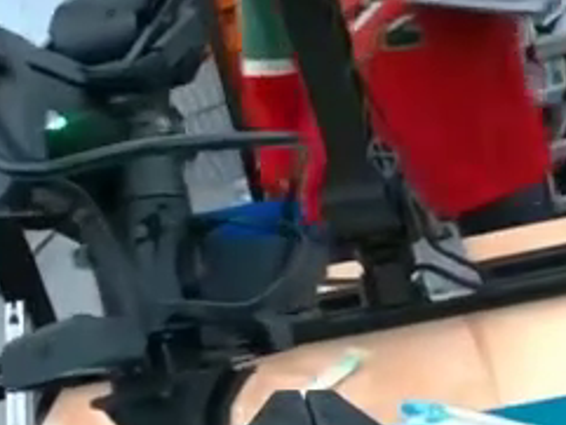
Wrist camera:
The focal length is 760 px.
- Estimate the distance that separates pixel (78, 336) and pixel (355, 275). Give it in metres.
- around 0.555 meters
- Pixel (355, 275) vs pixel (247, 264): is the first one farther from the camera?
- yes
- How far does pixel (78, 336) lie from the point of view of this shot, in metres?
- around 0.294 meters
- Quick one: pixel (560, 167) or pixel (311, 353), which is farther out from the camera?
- pixel (560, 167)
